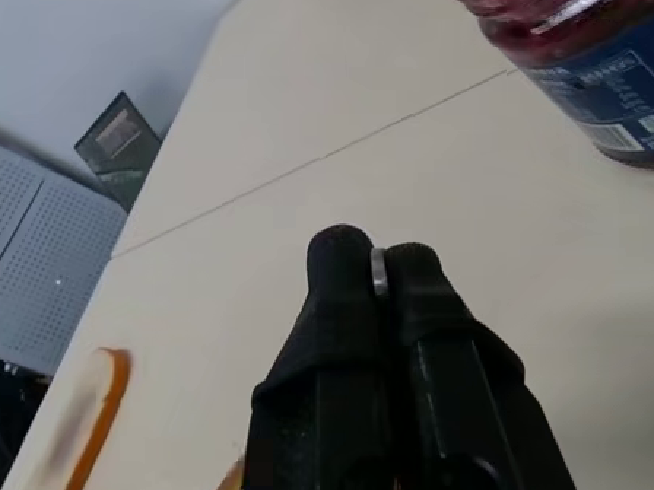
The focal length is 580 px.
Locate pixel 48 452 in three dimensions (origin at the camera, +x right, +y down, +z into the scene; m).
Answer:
(-0.220, 0.165, 0.450)

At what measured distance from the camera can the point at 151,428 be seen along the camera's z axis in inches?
13.95

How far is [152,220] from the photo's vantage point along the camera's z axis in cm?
58.9

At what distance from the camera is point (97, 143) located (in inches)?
45.44

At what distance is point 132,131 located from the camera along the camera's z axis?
1.033 m

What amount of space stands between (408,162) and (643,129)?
0.130 m

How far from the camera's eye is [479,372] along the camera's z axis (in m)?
0.065

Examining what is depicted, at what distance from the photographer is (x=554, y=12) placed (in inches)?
4.61

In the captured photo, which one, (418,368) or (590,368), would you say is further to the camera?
(590,368)

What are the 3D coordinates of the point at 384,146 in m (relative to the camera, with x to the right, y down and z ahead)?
(0.029, -0.049, 0.284)

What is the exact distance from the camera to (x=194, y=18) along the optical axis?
32.99 inches

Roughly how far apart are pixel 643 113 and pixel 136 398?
359mm

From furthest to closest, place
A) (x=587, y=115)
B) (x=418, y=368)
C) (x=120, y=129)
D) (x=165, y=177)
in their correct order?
(x=120, y=129)
(x=165, y=177)
(x=587, y=115)
(x=418, y=368)

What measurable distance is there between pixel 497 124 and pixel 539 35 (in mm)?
98

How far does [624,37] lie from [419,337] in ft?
0.278

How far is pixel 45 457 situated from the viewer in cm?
44.6

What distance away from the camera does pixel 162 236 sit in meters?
0.531

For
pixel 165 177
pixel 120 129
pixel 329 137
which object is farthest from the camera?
pixel 120 129

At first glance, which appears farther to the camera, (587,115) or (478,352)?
(587,115)

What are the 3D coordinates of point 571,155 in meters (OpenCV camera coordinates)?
(0.078, -0.029, 0.184)

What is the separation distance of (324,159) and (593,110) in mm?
205

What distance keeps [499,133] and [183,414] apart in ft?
0.757

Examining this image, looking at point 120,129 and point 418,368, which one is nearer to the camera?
point 418,368
